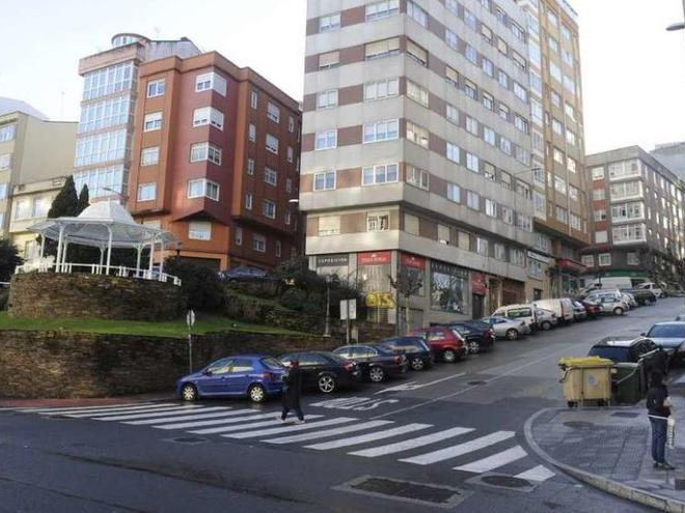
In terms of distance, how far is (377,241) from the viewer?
41.8 m

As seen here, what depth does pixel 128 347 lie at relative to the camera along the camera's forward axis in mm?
21822

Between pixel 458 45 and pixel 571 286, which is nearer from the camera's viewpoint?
pixel 458 45

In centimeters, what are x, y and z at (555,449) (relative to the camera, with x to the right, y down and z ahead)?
(391, 354, 1167)

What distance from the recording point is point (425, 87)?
45333 millimetres

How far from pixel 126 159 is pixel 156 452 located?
4375 centimetres

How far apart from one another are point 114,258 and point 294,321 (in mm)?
12479

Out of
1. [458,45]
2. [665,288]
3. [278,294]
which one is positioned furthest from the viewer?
[458,45]

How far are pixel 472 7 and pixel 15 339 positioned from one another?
45.3m

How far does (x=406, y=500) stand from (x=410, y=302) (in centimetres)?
3341

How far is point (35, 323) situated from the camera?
24.9m

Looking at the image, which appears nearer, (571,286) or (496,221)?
(496,221)

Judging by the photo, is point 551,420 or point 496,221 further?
point 496,221

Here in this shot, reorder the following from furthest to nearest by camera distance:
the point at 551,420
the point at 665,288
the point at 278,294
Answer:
the point at 278,294 → the point at 665,288 → the point at 551,420

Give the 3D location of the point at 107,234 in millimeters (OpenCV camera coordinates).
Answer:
(-12122, -1125, 32379)

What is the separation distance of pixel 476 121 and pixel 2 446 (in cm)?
4626

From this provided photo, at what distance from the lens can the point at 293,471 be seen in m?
9.31

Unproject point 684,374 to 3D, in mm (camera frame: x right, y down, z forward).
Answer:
(11332, 3921, 21162)

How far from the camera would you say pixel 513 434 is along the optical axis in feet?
43.9

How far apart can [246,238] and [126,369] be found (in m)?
29.1

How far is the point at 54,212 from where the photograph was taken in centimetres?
4293

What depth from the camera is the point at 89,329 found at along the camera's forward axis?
78.3 feet

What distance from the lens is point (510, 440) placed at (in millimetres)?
12696
